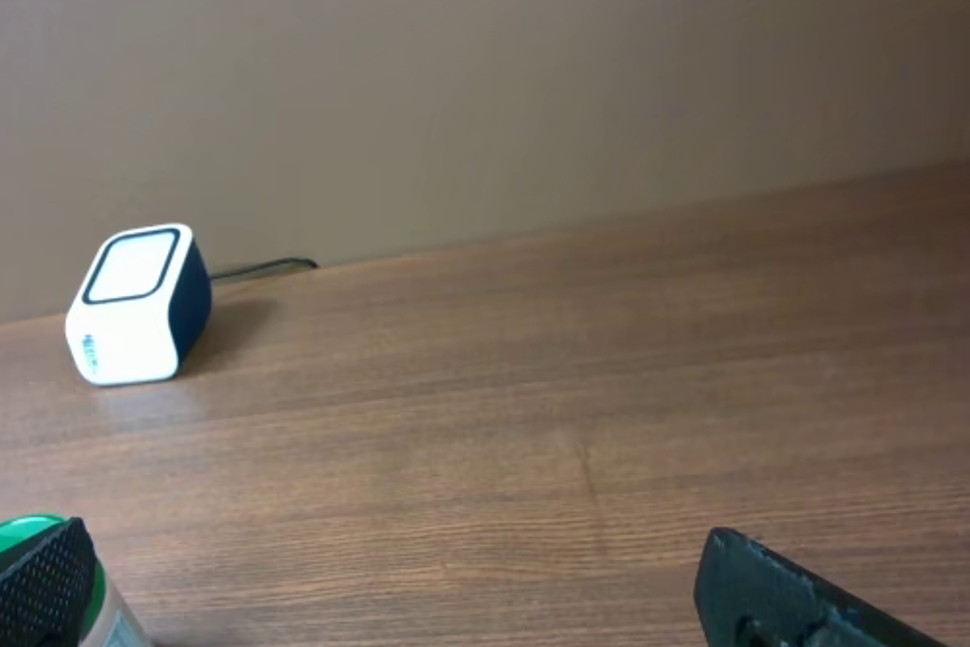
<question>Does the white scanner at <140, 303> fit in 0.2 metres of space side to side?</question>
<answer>yes</answer>
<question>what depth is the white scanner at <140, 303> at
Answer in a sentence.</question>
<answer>Seen from the camera, the white scanner at <140, 303> lies at a depth of 0.483 metres.</answer>
